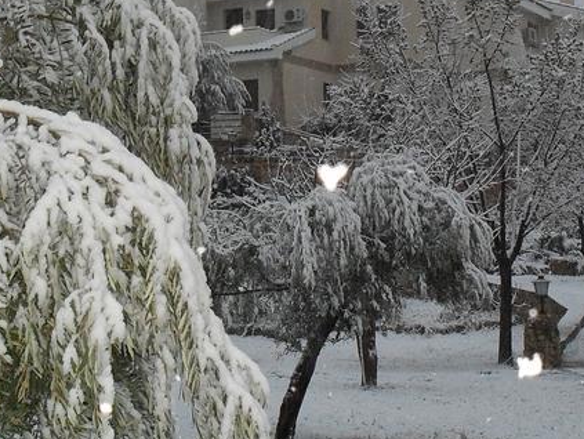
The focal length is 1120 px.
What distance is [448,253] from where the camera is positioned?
14534 mm

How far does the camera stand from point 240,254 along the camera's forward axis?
15.0 m

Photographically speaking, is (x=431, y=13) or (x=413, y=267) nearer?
(x=413, y=267)

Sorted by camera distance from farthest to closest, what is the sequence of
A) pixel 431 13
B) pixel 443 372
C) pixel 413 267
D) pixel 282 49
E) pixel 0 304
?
1. pixel 282 49
2. pixel 431 13
3. pixel 443 372
4. pixel 413 267
5. pixel 0 304

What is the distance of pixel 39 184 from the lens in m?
4.43

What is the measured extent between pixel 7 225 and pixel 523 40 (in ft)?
117

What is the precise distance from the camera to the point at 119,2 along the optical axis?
678cm

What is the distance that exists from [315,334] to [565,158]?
12289 millimetres

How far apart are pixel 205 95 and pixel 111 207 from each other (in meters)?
22.8

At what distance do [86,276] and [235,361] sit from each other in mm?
777

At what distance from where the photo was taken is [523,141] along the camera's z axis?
1012 inches

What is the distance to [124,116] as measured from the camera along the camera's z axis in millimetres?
6814

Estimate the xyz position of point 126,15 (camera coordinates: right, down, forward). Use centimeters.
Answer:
(-99, -122, 675)

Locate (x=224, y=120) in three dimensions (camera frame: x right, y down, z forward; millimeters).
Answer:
(-2005, -2951, 33636)

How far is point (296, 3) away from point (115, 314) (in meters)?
33.9

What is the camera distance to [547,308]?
23.3 m

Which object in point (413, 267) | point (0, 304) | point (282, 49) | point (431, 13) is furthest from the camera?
point (282, 49)

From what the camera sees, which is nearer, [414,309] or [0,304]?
[0,304]

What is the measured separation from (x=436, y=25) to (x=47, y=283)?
78.8 feet

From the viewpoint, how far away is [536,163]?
987 inches

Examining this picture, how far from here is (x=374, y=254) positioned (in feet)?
47.7

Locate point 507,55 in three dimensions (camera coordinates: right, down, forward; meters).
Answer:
(5.41, -4.09, 27.70)

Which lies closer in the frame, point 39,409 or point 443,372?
point 39,409
